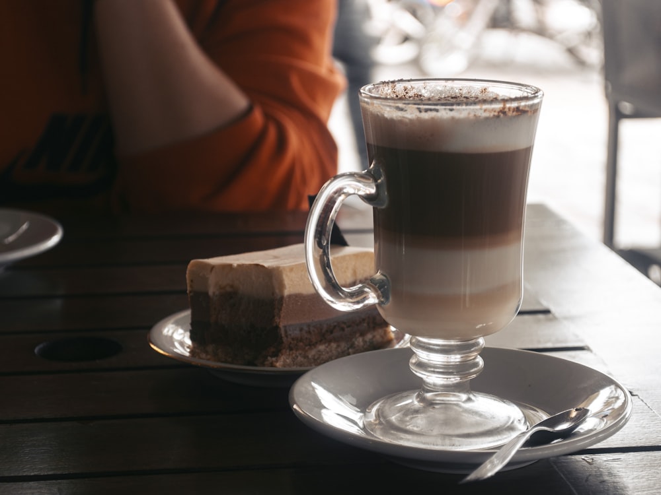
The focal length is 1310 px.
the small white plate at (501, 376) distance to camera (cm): 58
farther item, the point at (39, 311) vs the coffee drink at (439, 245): point at (39, 311)
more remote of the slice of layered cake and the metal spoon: slice of layered cake
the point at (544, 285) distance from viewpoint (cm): 75
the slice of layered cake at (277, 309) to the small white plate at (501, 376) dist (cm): 11
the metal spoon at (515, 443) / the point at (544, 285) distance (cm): 27
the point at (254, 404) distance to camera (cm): 58
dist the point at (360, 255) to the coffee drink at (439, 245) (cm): 10
